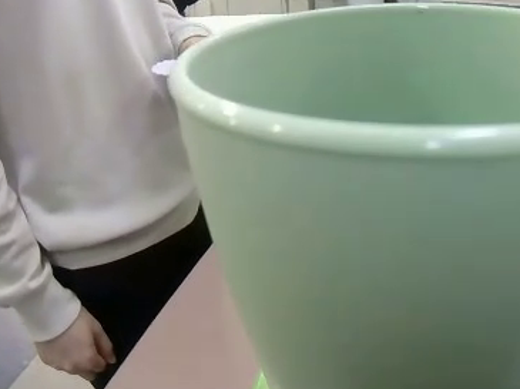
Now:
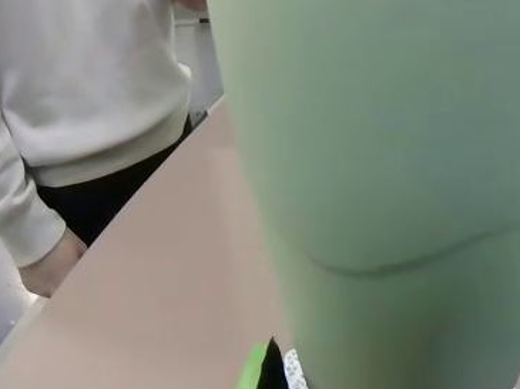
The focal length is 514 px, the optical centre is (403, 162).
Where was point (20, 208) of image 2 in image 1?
[36, 290]
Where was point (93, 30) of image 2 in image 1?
[108, 120]
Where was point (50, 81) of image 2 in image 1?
[66, 171]
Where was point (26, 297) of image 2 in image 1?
hidden
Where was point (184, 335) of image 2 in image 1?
out of view
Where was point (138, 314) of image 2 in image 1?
out of view
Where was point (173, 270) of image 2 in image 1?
out of view
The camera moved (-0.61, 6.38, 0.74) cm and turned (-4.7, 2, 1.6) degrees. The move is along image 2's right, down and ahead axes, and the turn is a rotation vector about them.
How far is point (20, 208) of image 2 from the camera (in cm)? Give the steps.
In image 1: (36, 290)
Lens distortion: too large to triangulate
Depth ≈ 40.7 cm
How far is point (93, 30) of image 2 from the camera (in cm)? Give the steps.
In image 1: (108, 120)
Lens distortion: too large to triangulate
Depth ≈ 45.6 cm
